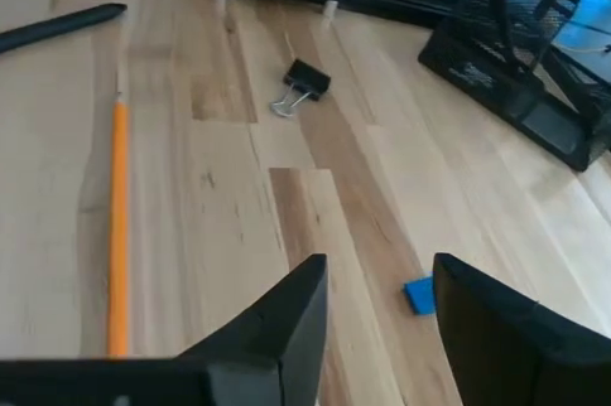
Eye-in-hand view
If this photo were printed on thin paper, held up to a light and viewed from the back, on which side would the blue eraser near (419, 295) be: left or right? Answer: left
Horizontally speaking, is the blue eraser near (419, 295) between the binder clip near (303, 85) and the left edge of the image? Answer: no
Turning the photo 90 degrees so its right edge becomes the bottom, would the binder clip near (303, 85) be above or below the gripper? Answer: above
Does a band rising from the image's bottom edge touch the binder clip near (303, 85) before it touches the blue eraser near (419, 295)? Answer: no
